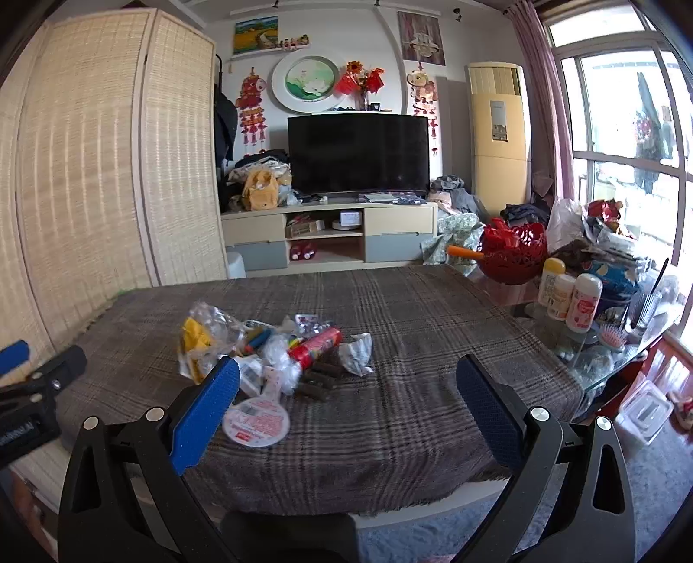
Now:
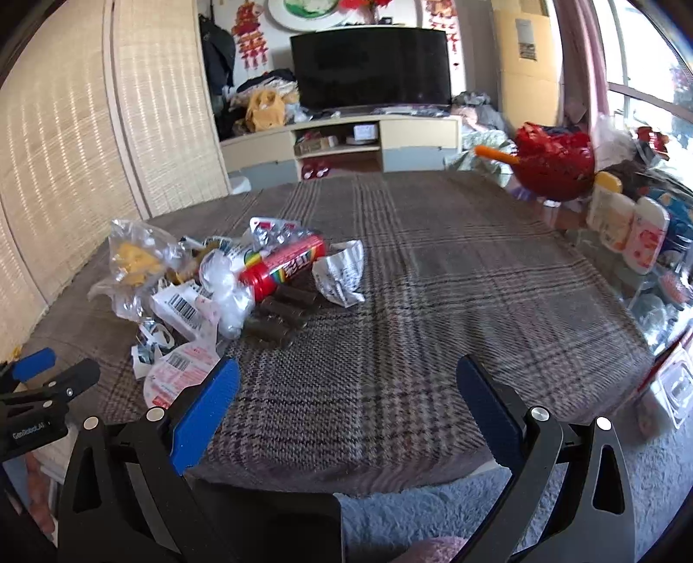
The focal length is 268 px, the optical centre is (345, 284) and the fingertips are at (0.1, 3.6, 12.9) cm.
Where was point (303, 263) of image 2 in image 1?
[329, 346]
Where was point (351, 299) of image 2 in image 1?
[364, 370]
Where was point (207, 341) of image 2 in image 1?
[271, 397]
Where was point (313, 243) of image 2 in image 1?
[334, 333]
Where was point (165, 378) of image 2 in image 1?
[241, 420]
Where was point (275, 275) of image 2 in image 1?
[312, 354]
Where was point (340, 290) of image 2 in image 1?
[357, 365]
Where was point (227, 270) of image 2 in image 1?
[284, 350]
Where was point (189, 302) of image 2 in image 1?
[255, 370]
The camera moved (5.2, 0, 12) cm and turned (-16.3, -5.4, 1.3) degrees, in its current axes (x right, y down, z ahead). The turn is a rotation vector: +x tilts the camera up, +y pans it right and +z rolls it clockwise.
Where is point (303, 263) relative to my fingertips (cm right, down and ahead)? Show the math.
Same point in image 1: (329, 346)
Lens distortion: small
Corrected for the turn = (329, 346) rotated by (16.3, 5.4, -1.3) degrees = (355, 269)
Shift in x = 355 − 303 = 52 px
Pixels from centre = 355 − 345 = 10 px
Depth = (focal length × move right − pixels from centre × move ahead) ÷ shift = (268 × 5.2 − 10 × 12) ÷ 52 = (1393.6 − 120) ÷ 52 = 1273.6 ÷ 52 = 24.5 cm
Right of the camera = (x − centre x) × depth ÷ focal length = (303 − 345) × 24.5 ÷ 268 = -3.8 cm
Down from the camera = (y − centre y) × depth ÷ focal length = (263 − 284) × 24.5 ÷ 268 = -1.9 cm
Offset = (right, down, depth) − fingertips = (-3.8, -1.9, 24.5) − (0.1, 3.6, 12.9) = (-3.9, -5.5, 11.6) cm
Between the fingers? no
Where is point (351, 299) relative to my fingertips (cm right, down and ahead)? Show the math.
Same point in image 1: (364, 370)
Lens distortion: small
Corrected for the turn = (364, 370) rotated by (16.3, 5.4, -1.3) degrees = (389, 291)
Shift in x = 389 − 351 = 38 px
Pixels from centre = 389 − 345 = 44 px
Depth = (focal length × move right − pixels from centre × move ahead) ÷ shift = (268 × 5.2 − 44 × 12) ÷ 38 = (1393.6 − 528) ÷ 38 = 865.6 ÷ 38 = 22.8 cm
Right of the camera = (x − centre x) × depth ÷ focal length = (351 − 345) × 22.8 ÷ 268 = 0.5 cm
Down from the camera = (y − centre y) × depth ÷ focal length = (299 − 284) × 22.8 ÷ 268 = 1.3 cm
Offset = (right, down, depth) − fingertips = (0.5, 1.3, 22.8) − (0.1, 3.6, 12.9) = (0.4, -2.3, 9.9) cm
Between the fingers? no
